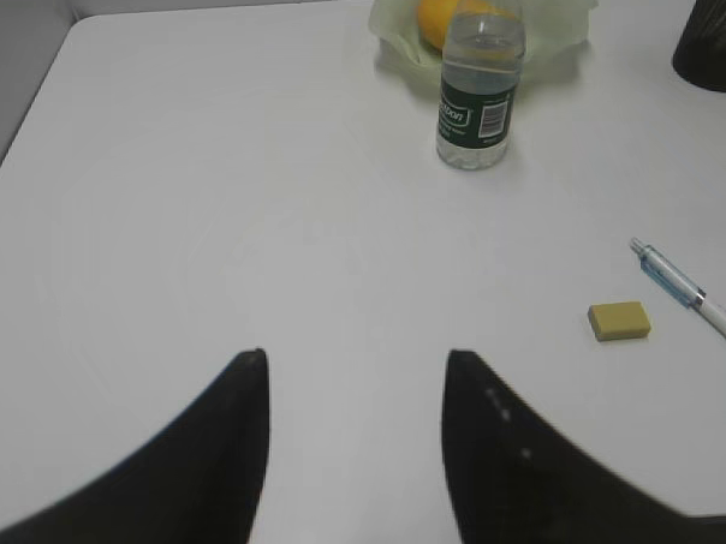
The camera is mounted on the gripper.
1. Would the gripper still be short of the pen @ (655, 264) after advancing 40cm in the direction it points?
no
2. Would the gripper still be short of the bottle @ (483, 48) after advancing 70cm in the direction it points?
no
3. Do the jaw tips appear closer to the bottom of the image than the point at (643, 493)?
No.
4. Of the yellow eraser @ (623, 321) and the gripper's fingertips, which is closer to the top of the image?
The yellow eraser @ (623, 321) is nearer the top of the image than the gripper's fingertips.
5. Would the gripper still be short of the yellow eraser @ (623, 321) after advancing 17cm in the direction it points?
yes
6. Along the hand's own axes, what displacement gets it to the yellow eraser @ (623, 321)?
Move 17.6cm right, 11.2cm down and 23.7cm forward.
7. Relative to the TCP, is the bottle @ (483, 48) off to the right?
yes
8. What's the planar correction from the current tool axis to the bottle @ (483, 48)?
The gripper should go 9.5cm right and 4.9cm up.
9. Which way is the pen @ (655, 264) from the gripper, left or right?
Confirmed: right.
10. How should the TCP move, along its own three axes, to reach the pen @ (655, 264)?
It's 21.1cm right, 9.0cm down and 27.7cm forward in the gripper's frame.
